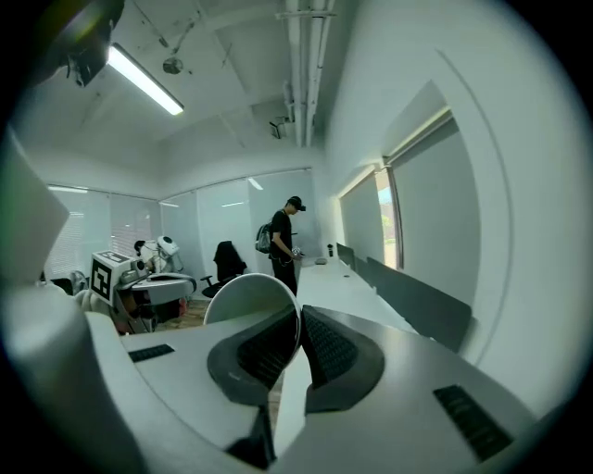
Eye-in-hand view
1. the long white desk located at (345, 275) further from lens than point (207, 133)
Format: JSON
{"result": false}
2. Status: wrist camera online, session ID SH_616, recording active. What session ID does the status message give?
The session ID is SH_616.
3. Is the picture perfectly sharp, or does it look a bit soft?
A bit soft and hazy
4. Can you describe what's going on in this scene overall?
This is a wide fisheye view of a white office or lab room, with dark gripper fingers in the foreground. A person in dark clothes and a cap, wearing a backpack, stands by a long white desk and looks down. White robotic equipment and a dark office chair are on the left, and windows with shades run along the right wall.
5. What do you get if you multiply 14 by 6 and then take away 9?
75
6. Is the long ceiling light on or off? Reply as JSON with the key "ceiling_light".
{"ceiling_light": "on"}
